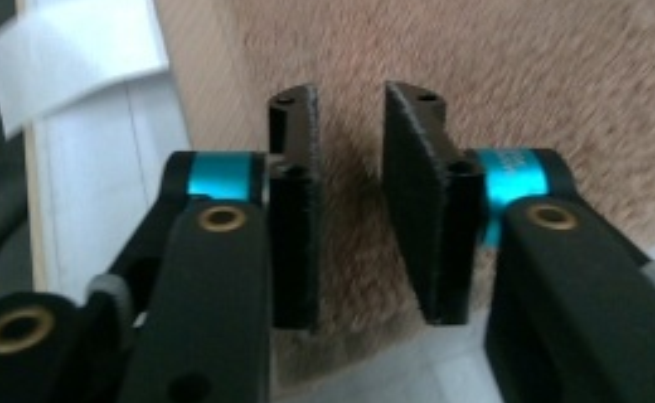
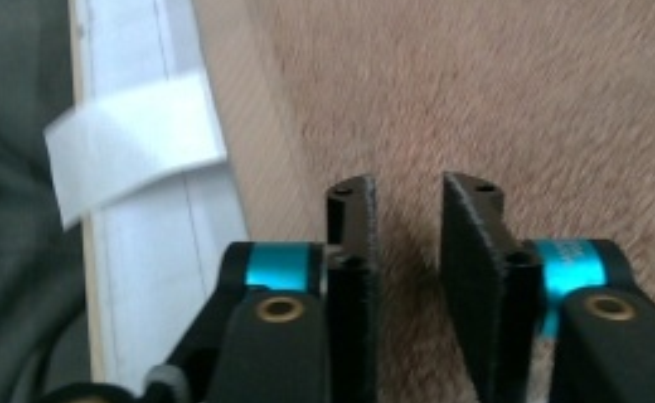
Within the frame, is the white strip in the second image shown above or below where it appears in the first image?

below

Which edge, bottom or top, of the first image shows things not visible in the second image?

bottom

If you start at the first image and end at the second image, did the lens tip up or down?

up

